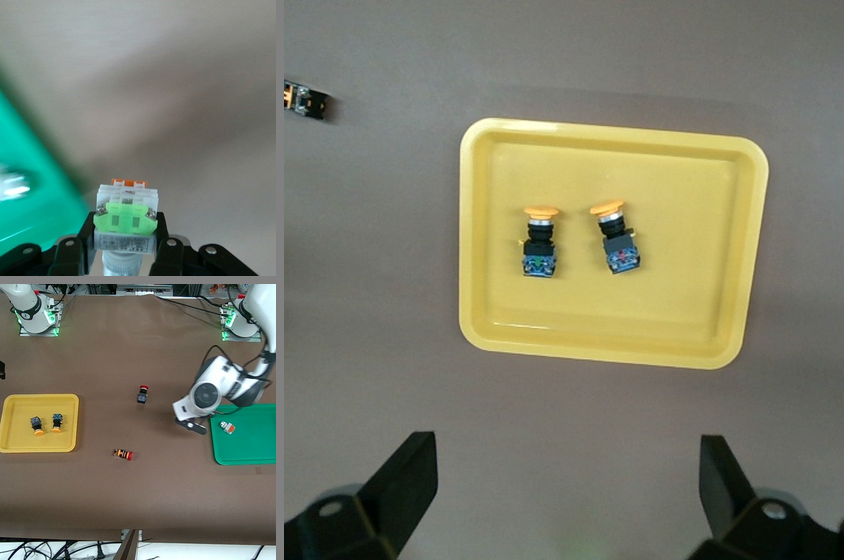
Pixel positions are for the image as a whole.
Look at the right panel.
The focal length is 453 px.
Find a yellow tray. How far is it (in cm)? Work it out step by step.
Pixel: (612, 134)
Edges: (459, 231), (756, 256)
Size in the image = sqrt((756 - 459)^2 + (256 - 231)^2) = 298 px
True size ≈ 33.5 cm
Depth = focal length * true size / size in the image = 453 * 33.5 / 298 = 50.9 cm
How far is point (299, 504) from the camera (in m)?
0.632
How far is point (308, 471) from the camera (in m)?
0.618
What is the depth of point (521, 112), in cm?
50.0
